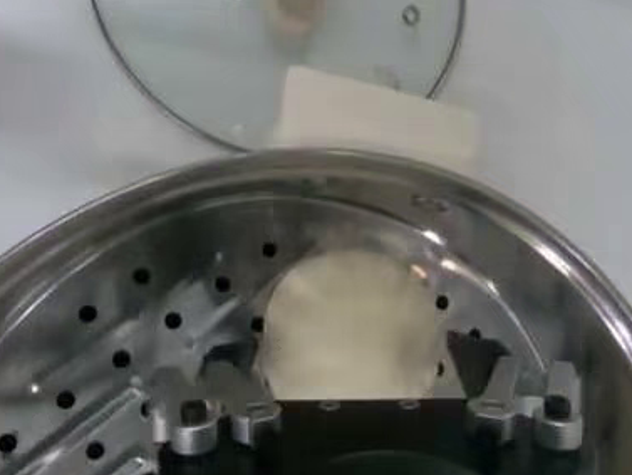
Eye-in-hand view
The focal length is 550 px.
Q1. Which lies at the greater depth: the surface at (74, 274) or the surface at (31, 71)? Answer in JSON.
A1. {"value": "surface at (31, 71)"}

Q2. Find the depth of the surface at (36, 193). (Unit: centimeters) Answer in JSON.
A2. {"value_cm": 36.4}

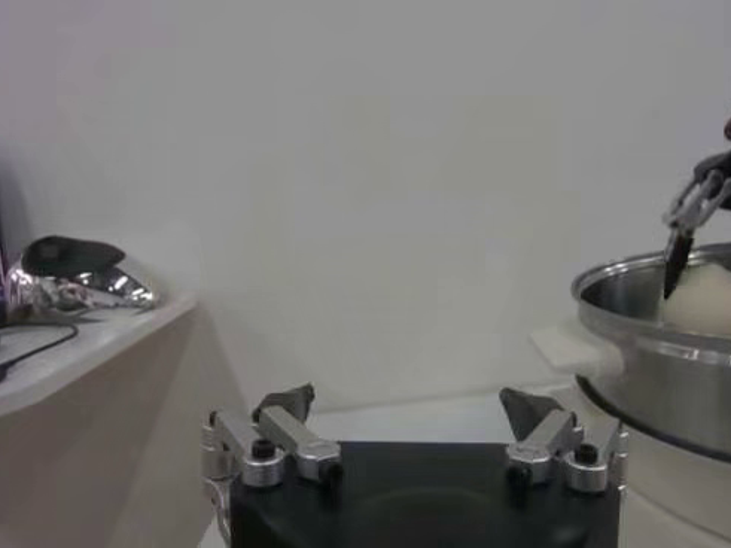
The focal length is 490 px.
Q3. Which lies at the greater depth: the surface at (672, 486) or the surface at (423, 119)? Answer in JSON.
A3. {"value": "surface at (423, 119)"}

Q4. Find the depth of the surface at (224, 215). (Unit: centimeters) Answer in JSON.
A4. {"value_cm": 70.6}

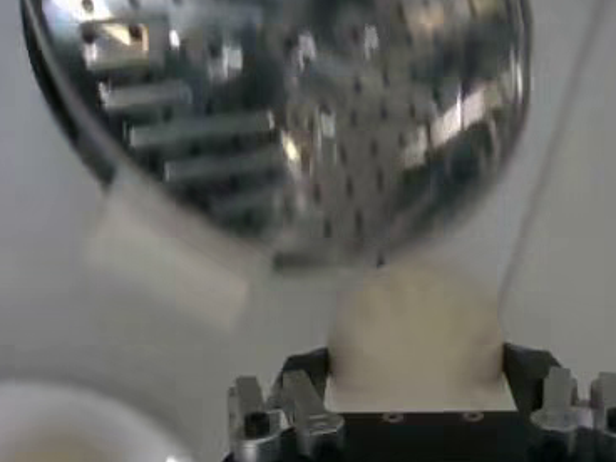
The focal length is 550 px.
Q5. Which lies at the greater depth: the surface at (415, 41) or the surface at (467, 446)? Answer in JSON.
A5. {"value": "surface at (415, 41)"}

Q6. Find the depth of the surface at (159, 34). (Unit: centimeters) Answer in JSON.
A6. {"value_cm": 34.2}

